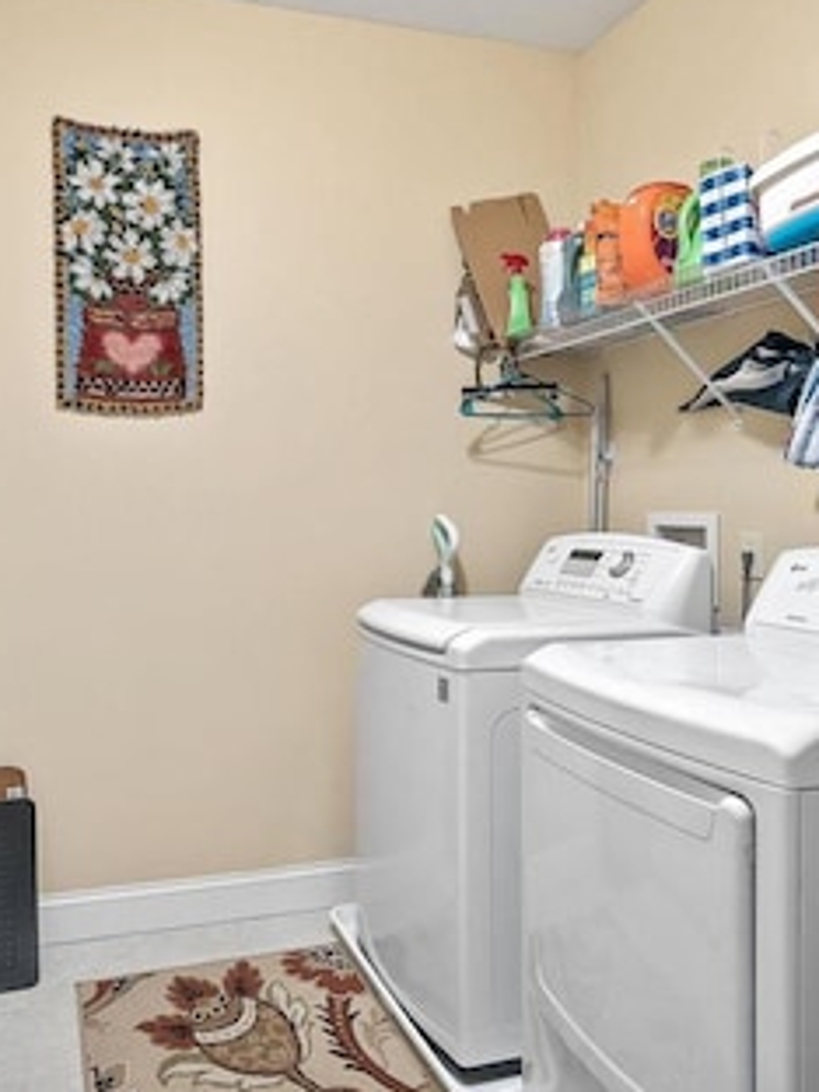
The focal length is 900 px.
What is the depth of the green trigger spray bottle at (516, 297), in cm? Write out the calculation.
Edges: (517, 253), (520, 342)
Physical size ≈ 25.4 cm
Apparent size = sqrt((520 - 517)^2 + (342 - 253)^2) = 89 px
Distance = focal length * physical size / apparent size = 900 * 25.4 / 89 = 256.9 cm
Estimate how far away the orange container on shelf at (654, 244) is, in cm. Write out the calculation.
Edges: (659, 180), (635, 294)
Physical size ≈ 26.9 cm
Apparent size = sqrt((659 - 635)^2 + (294 - 180)^2) = 116 px
Distance = focal length * physical size / apparent size = 900 * 26.9 / 116 = 208.7 cm
